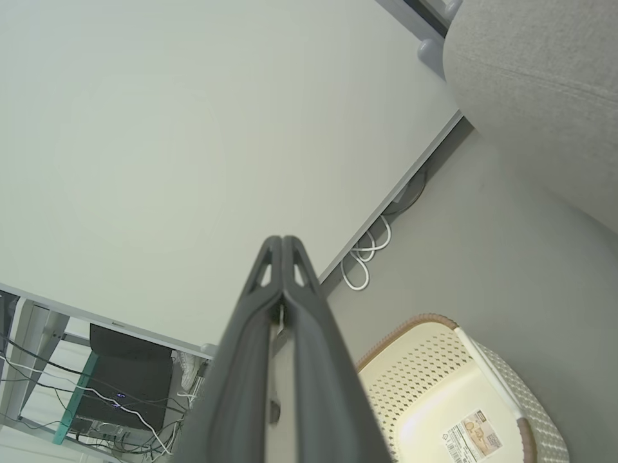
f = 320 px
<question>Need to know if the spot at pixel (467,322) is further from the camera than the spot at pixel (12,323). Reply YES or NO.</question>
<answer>NO</answer>
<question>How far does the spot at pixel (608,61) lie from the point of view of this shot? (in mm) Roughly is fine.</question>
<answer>190 millimetres</answer>
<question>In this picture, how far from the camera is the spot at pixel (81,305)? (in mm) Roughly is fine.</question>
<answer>778 millimetres</answer>
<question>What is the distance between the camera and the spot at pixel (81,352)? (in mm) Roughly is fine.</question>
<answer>1654 millimetres</answer>
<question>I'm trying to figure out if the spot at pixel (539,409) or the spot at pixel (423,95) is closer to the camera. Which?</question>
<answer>the spot at pixel (539,409)</answer>
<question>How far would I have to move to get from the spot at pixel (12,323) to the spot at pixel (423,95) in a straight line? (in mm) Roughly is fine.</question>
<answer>1246 millimetres</answer>
